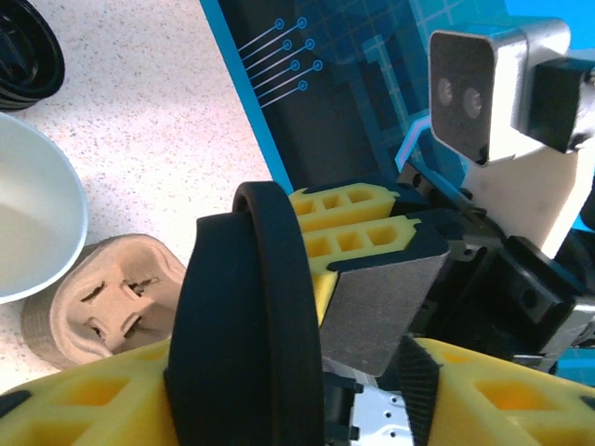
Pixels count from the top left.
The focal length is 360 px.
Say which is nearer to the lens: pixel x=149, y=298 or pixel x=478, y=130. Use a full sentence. Between pixel x=149, y=298 and pixel x=478, y=130, the lens is nearest to pixel x=478, y=130.
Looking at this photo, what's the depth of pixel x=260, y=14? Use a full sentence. The camera is separated from pixel x=260, y=14 by 632 mm.
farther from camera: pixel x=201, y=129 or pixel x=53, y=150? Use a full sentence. Of pixel x=201, y=129 and pixel x=53, y=150, the camera is farther from pixel x=201, y=129.
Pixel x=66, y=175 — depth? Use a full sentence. Pixel x=66, y=175 appears at a camera distance of 187 mm.
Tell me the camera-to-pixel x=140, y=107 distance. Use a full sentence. The camera sees pixel x=140, y=107 at a depth of 449 mm.
